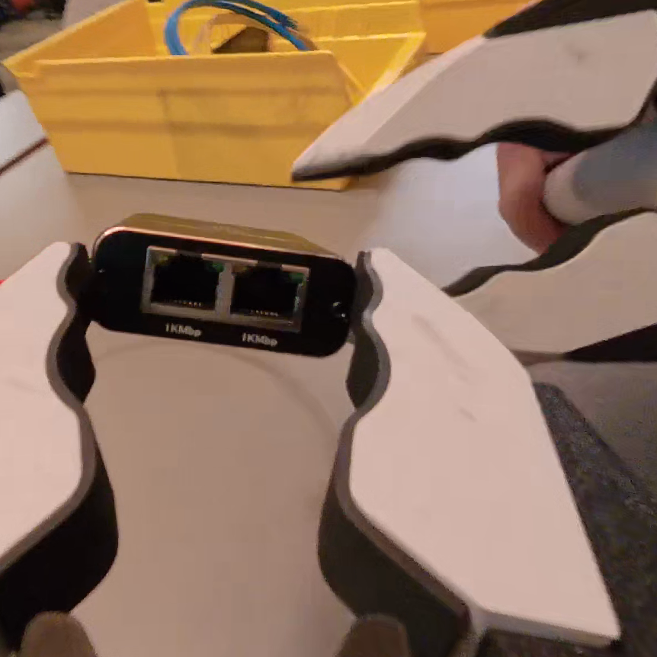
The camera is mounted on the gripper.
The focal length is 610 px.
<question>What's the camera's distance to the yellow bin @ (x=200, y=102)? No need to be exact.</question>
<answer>17 inches.</answer>
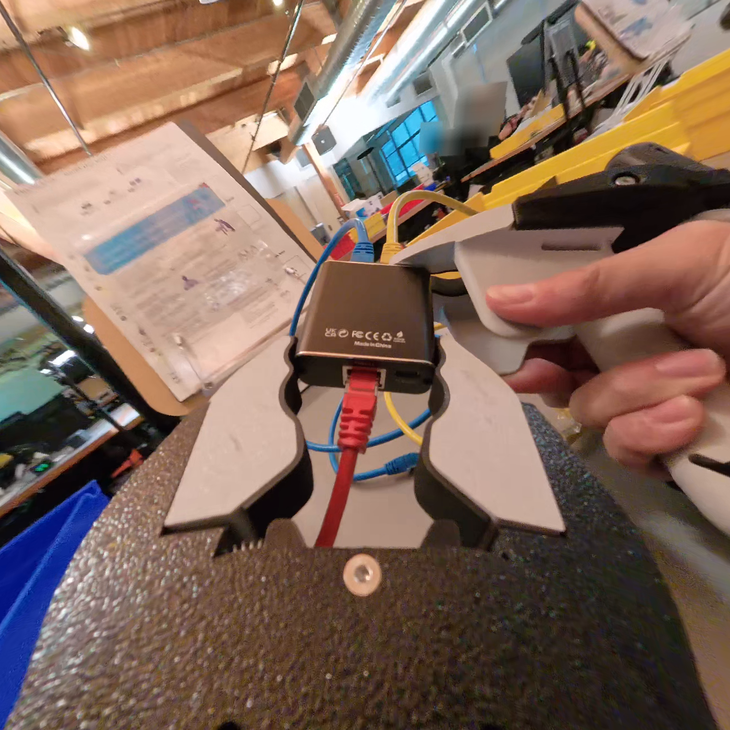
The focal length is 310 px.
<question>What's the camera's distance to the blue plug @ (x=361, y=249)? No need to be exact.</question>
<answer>6 inches.</answer>
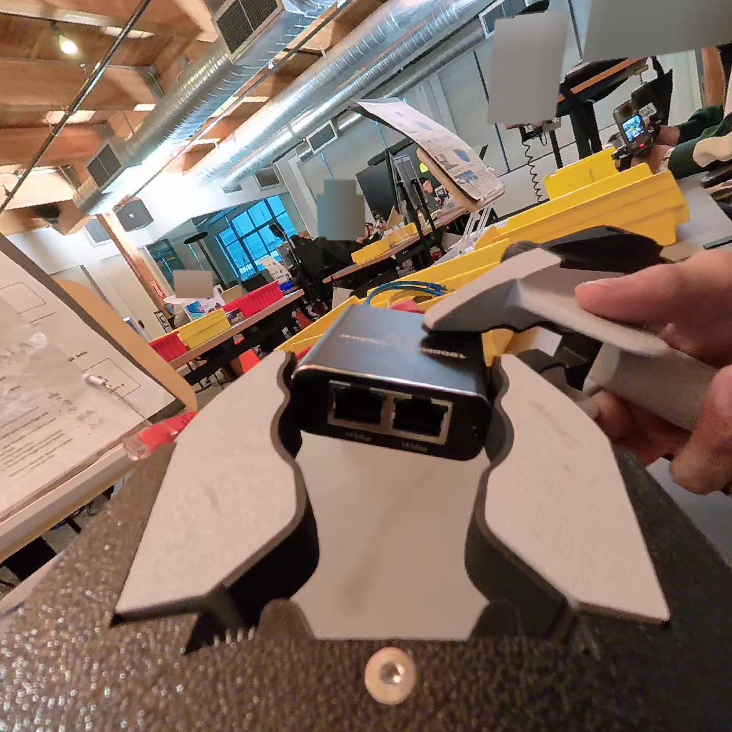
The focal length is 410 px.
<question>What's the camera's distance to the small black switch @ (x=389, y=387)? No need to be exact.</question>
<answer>4 inches.</answer>
